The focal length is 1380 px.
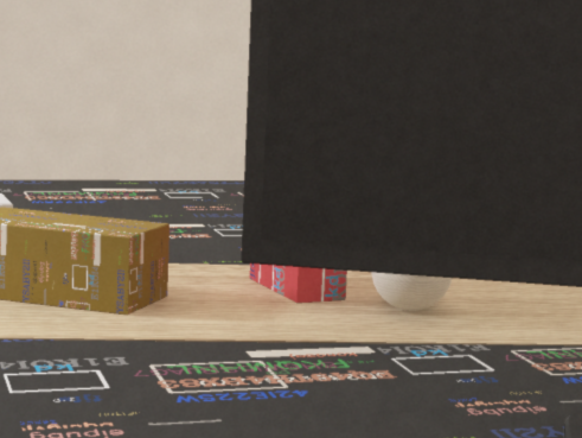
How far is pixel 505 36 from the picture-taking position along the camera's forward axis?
0.601m

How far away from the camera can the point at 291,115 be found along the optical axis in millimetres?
622

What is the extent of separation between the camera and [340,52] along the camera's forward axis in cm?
61.4

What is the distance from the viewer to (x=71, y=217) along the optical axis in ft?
3.172

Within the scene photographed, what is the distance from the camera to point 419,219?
2.032 ft

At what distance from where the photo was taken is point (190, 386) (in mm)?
755

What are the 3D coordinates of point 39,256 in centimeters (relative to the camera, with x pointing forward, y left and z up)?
(92.4, 16.7, -2.5)

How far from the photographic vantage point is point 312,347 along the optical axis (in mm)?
850

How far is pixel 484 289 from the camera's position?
104.1 centimetres

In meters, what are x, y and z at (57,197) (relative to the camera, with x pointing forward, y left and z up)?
(1.411, 0.237, 0.022)

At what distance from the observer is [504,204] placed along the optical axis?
612 mm

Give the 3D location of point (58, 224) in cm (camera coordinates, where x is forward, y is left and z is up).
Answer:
(93.6, 15.7, -0.4)
